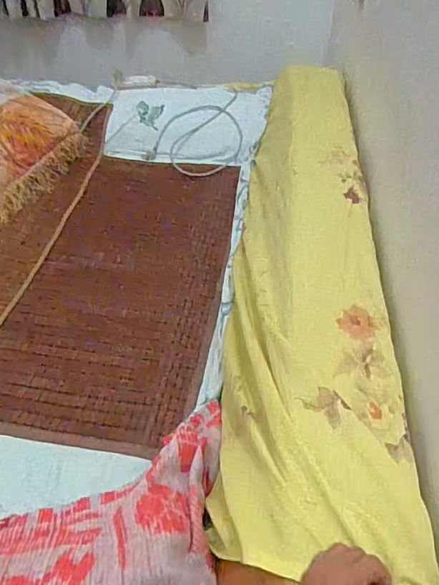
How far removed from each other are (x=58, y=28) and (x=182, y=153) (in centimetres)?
105.5

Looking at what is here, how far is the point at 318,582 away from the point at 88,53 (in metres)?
2.328

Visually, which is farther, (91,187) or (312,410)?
(91,187)

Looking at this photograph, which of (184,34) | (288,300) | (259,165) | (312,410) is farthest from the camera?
(184,34)

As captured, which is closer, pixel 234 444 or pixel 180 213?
pixel 234 444

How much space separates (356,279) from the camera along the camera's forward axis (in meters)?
0.782

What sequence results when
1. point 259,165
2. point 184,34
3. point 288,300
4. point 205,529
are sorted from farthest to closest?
point 184,34
point 259,165
point 288,300
point 205,529

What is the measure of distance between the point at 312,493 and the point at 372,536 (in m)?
0.077

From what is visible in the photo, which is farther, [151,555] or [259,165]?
[259,165]

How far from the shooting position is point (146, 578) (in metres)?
0.589

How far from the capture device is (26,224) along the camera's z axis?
4.573ft

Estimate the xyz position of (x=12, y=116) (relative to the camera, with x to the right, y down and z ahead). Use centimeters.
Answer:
(-63.8, -54.3, 142.5)

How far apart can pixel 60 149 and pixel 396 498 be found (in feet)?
4.619

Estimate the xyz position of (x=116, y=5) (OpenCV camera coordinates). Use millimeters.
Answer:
(-464, -1289, 2077)

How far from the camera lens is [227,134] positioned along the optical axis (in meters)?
1.634

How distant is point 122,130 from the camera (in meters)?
1.642

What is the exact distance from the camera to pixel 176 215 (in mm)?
1446

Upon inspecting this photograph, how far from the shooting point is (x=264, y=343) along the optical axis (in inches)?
29.65

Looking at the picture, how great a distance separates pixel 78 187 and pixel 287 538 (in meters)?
1.295

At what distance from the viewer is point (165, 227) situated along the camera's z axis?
4.606ft

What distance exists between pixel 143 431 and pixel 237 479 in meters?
0.317

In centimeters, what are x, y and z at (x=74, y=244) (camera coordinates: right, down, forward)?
(-40.4, -13.3, 129.2)

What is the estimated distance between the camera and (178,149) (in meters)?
1.634
